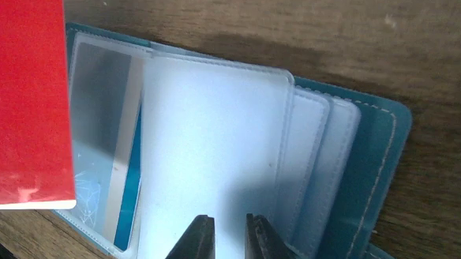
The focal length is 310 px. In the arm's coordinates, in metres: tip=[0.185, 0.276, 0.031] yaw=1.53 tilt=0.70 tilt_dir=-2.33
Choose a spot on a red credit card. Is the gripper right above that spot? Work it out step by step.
Red credit card: at (22, 123)
Going straight down, the gripper lands at: (243, 226)
Offset right in the image ≈ -0.066 m
Offset up in the image ≈ 0.034 m
Image right, in the arm's axes = (cos(yaw), sin(yaw)) = (cos(1.53), sin(1.53)) = (0.041, 0.999)
Image up, in the arm's axes = (-sin(yaw), cos(yaw)) = (-0.999, 0.041)
Move = offset right · image right + offset up · image up = -0.066 · (0.041, 0.999) + 0.034 · (-0.999, 0.041) = (-0.037, -0.065) m
Target = tip + move = (0.185, 0.276) + (-0.037, -0.065) = (0.148, 0.211) m
Length of the move = √((-0.037)² + (-0.065)²) = 0.075 m
Lined up (within 0.02 m)? 0.075 ≥ 0.02, so no
